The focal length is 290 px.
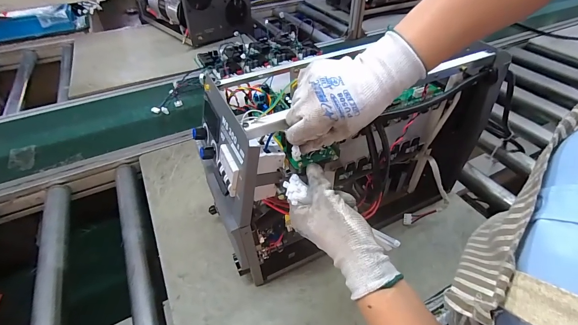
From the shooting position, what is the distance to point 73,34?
4.745 feet

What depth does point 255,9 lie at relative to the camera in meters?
1.70

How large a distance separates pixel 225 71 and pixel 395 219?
24.60 inches

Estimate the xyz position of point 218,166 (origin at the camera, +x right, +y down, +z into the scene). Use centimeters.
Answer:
(-9.3, 0.6, 39.0)

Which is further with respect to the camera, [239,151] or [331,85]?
[239,151]

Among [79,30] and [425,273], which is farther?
[79,30]

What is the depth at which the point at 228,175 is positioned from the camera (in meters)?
0.36

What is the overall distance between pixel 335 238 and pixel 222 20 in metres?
1.25

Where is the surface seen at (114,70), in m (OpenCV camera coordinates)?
(-0.637, -0.336, 1.077)

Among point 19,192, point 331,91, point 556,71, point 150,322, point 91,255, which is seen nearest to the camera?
point 331,91

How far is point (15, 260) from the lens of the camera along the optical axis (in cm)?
123.5

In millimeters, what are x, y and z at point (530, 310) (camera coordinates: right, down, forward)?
(148, 91, 180)

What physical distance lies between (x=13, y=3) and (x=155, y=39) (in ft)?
3.03

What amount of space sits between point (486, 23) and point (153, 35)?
4.899ft

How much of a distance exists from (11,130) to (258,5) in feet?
4.37

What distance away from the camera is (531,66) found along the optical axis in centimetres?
113.5

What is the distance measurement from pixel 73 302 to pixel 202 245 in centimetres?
104.1

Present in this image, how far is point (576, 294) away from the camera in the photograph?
0.16 metres

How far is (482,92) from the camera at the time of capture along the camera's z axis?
0.49m

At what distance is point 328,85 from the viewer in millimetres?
287

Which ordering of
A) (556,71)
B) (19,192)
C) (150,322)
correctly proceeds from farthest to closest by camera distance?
(556,71)
(19,192)
(150,322)

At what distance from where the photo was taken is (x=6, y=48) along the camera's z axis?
134.3 cm

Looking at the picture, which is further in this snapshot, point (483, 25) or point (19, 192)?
point (19, 192)
